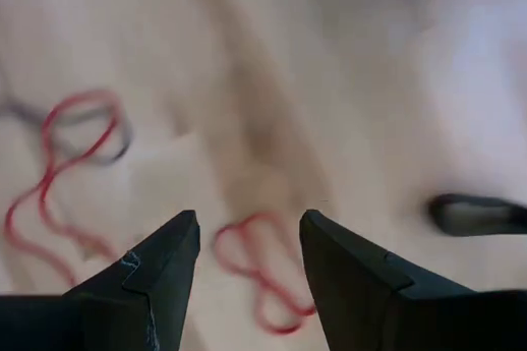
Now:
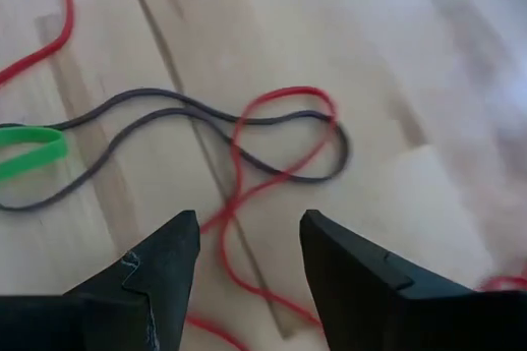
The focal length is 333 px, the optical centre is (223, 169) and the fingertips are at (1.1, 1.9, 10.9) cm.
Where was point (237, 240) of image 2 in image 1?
[54, 199]
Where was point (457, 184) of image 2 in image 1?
[210, 160]
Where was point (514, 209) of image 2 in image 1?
[250, 179]
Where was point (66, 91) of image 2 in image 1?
out of view
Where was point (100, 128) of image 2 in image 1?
out of view
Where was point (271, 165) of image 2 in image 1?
[74, 147]
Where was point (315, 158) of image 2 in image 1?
[107, 141]
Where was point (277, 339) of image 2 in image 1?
[81, 259]
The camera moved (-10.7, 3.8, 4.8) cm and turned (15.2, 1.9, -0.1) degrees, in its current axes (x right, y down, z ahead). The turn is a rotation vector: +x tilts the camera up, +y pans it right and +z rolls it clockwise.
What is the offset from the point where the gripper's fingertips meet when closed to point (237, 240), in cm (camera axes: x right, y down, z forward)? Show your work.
Match in image 1: (54, 199)
Lens distortion: small
Without the rotation = (54, 199) rotated by (-15.2, -1.9, 0.1) degrees = (28, 294)
Disparity in x = 28 - 237 = -209 px
Pixels from centre = 28 - 223 = -195 px
Depth = (focal length * move right - pixels from centre * move ahead) / disparity = (333 * (-10.7) - (-195) * 4.8) / (-209) = (-3563.1 - (-936)) / (-209) = -2627.1 / (-209) = 12.6 cm
Right of the camera = (x - centre x) * depth / focal length = (237 - 223) * 12.6 / 333 = 0.5 cm
Down from the camera = (y - centre y) * depth / focal length = (240 - 169) * 12.6 / 333 = 2.7 cm
Offset = (right, down, depth) - fingertips = (0.5, 2.7, 12.6) - (1.1, 1.9, 10.9) = (-0.6, 0.8, 1.7) cm
Between the fingers? maybe
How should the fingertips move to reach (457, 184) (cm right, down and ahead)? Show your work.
Match in image 1: (210, 160)
Lens distortion: small
Without the rotation = (210, 160) rotated by (-15.2, -1.9, 0.1) degrees = (198, 250)
Disparity in x = 198 - 457 = -259 px
Pixels from centre = 198 - 223 = -25 px
Depth = (focal length * move right - pixels from centre * move ahead) / disparity = (333 * (-10.7) - (-25) * 4.8) / (-259) = (-3563.1 - (-120)) / (-259) = -3443.1 / (-259) = 13.3 cm
Right of the camera: about 9.5 cm
Down from the camera: about 0.6 cm
Offset = (right, down, depth) - fingertips = (9.5, 0.6, 13.3) - (1.1, 1.9, 10.9) = (8.4, -1.3, 2.4) cm
Between the fingers? no
